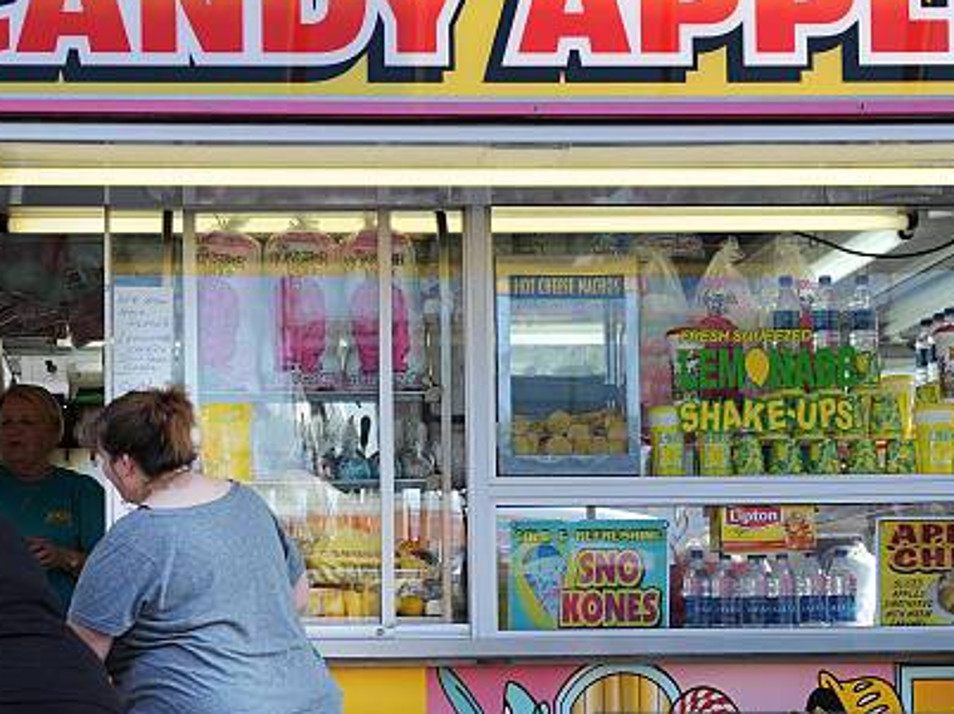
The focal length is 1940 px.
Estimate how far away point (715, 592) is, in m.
5.625
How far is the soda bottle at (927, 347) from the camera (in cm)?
577.7
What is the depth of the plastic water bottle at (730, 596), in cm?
562.5
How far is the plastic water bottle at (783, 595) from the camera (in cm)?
564.1
